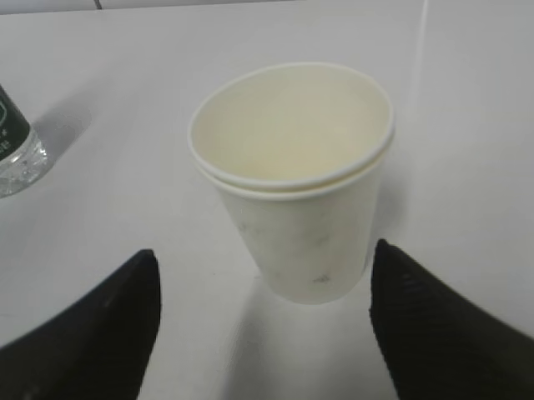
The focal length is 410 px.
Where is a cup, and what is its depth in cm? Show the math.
Location: (289, 141)
Opposite edges: (256, 71), (366, 253)
Span in the image = √((366 - 256)² + (253 - 71)²) = 213 px
True span ≈ 9.0 cm
Distance = focal length × true span / span in the image = 410 × 9.0 / 213 = 17.3 cm
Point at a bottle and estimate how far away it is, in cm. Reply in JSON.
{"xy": [25, 160], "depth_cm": 28.0}
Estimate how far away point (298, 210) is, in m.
0.130
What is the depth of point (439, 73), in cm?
30.0
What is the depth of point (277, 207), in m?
0.130
